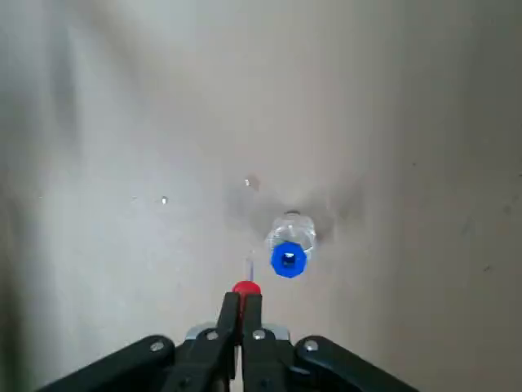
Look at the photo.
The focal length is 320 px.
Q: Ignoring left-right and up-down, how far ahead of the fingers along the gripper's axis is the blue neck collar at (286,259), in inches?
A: 6.4 in.
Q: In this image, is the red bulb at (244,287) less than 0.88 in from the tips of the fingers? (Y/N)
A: Y.
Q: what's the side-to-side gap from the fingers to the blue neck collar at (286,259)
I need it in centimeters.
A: Right by 3.3 cm.
